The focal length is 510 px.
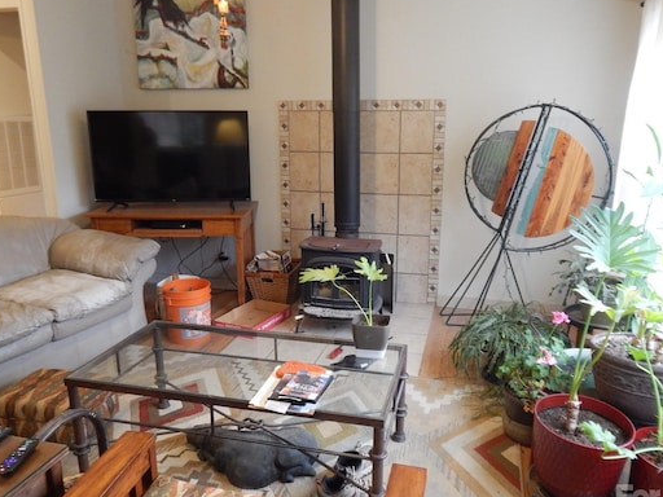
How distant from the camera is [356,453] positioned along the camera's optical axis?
5.86 feet

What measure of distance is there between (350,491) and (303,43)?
9.91 ft

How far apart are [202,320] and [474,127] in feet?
7.33

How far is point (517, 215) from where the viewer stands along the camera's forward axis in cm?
349

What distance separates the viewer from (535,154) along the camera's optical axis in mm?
3261

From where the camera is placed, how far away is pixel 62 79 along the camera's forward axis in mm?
3529

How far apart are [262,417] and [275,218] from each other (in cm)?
205

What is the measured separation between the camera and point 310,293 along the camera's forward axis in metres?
3.32

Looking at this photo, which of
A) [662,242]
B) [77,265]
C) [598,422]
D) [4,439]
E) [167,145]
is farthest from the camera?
[167,145]

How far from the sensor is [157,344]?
86.2 inches

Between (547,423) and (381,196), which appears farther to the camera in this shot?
(381,196)

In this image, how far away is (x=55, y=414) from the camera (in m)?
1.99

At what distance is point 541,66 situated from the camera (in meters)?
3.34

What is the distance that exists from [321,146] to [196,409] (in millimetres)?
2141

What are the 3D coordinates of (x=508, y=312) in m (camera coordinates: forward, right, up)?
(2.71, 0.94, -0.34)

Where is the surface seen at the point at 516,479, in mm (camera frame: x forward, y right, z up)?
(1952, 710, -889)

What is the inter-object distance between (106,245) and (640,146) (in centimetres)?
306

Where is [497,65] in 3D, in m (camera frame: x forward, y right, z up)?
(3.40, 1.11, 1.23)

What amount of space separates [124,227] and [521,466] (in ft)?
9.40

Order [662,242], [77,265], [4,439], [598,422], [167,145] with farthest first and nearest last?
[167,145]
[77,265]
[662,242]
[598,422]
[4,439]

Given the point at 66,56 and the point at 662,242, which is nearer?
the point at 662,242

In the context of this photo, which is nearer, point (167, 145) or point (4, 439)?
point (4, 439)

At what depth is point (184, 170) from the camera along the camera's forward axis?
3.72 metres
